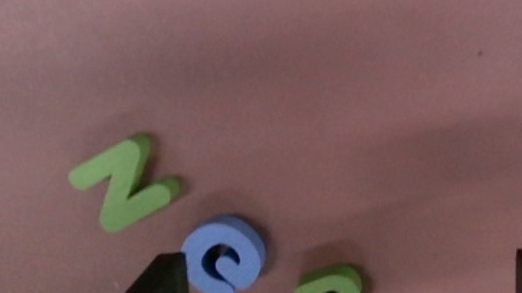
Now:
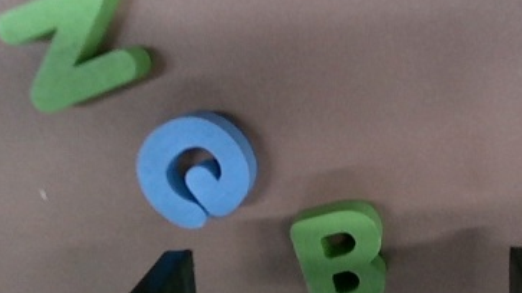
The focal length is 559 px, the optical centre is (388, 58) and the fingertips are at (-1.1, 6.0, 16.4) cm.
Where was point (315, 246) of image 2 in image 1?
out of view
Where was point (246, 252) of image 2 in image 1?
out of view
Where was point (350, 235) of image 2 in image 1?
[337, 291]
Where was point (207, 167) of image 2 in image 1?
[229, 256]
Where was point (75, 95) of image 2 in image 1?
[131, 218]
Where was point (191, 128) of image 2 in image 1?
[215, 231]
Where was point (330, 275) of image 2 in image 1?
out of view
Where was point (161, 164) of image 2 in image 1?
[197, 258]
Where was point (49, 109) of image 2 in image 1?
[114, 229]
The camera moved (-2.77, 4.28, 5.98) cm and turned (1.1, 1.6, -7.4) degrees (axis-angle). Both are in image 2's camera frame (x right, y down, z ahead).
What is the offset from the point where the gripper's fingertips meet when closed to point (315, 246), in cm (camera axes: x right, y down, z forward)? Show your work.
In image 1: out of view, so can't triangulate
Depth ≈ 15.8 cm
Right of the camera = (x - centre x) · depth / focal length = (315 - 388) · 15.8 / 559 = -2.1 cm
Down from the camera = (y - centre y) · depth / focal length = (246 - 58) · 15.8 / 559 = 5.3 cm
From the fingertips = (right, down, depth) - fingertips = (-2.1, 5.3, 15.8) - (-1.1, 6.0, 16.4) = (-1.0, -0.7, -0.6) cm
Between the fingers? yes
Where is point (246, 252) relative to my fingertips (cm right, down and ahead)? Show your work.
In image 1: out of view, so can't triangulate
Depth ≈ 16.8 cm
Right of the camera = (x - centre x) · depth / focal length = (246 - 388) · 16.8 / 559 = -4.3 cm
Down from the camera = (y - centre y) · depth / focal length = (252 - 58) · 16.8 / 559 = 5.8 cm
From the fingertips = (right, down, depth) - fingertips = (-4.3, 5.8, 16.8) - (-1.1, 6.0, 16.4) = (-3.2, -0.2, 0.4) cm
Between the fingers? maybe
